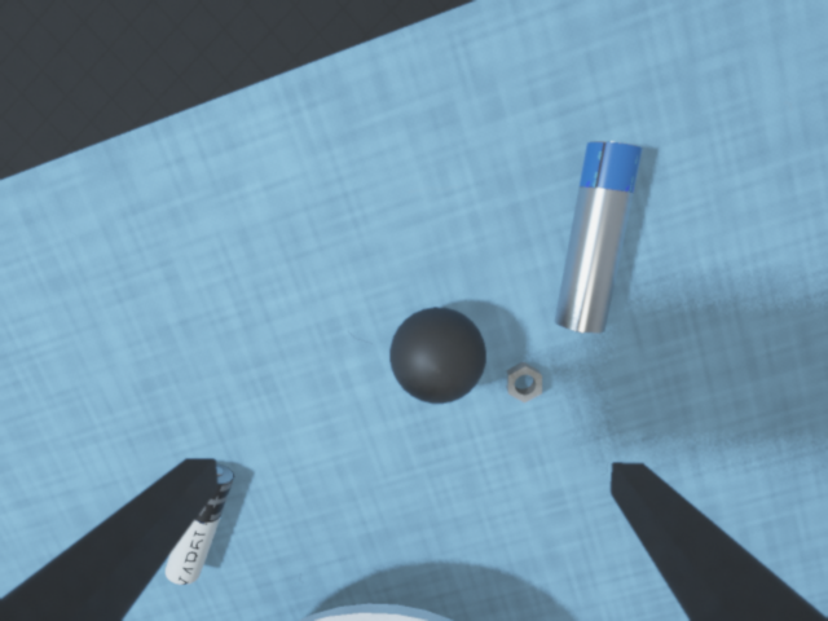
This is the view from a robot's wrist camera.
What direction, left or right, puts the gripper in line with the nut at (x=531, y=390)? My answer: right.
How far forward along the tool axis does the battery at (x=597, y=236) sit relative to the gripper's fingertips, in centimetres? Roughly 6.7 cm.
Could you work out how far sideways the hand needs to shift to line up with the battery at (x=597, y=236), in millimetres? For the battery at (x=597, y=236): 61 mm to the right.
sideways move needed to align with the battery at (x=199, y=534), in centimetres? Best guess: 8.8 cm to the left.
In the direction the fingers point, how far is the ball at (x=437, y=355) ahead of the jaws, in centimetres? 5.3 cm.
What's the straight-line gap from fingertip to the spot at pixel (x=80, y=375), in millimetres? 165 mm, roughly.
